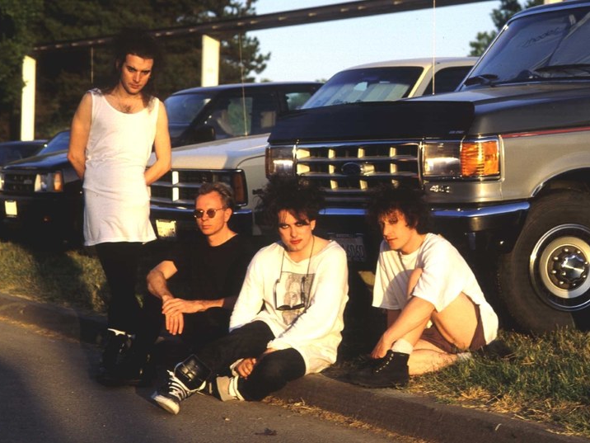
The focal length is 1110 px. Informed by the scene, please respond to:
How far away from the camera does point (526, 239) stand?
22.9 feet

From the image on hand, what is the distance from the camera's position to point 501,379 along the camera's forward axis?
564 centimetres

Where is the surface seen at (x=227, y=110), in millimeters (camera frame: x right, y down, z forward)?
(-738, -1208, 12066)

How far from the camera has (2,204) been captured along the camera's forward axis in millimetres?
13127

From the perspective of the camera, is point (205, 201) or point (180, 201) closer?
point (205, 201)

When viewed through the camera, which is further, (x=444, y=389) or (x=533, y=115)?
(x=533, y=115)

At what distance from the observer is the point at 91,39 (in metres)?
26.4

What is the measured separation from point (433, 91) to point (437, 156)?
2606 millimetres

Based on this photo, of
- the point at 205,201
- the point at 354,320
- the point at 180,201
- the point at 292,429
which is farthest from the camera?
the point at 180,201

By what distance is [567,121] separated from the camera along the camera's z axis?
278 inches

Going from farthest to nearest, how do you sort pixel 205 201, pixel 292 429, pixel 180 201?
1. pixel 180 201
2. pixel 205 201
3. pixel 292 429

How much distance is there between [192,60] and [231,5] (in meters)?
3.73

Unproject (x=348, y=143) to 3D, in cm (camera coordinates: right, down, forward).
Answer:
(37, -53, 761)

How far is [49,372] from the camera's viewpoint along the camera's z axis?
7.01 meters

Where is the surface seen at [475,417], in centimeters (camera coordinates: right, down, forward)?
(82, 89, 503)

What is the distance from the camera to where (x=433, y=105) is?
23.7ft

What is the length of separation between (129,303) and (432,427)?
208cm

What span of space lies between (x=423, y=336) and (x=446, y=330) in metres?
0.19

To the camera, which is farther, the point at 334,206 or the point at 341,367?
the point at 334,206

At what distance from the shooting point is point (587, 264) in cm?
712

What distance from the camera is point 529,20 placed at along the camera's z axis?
867 centimetres

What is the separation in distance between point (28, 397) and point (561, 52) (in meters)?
4.48

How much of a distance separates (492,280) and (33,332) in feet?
11.9
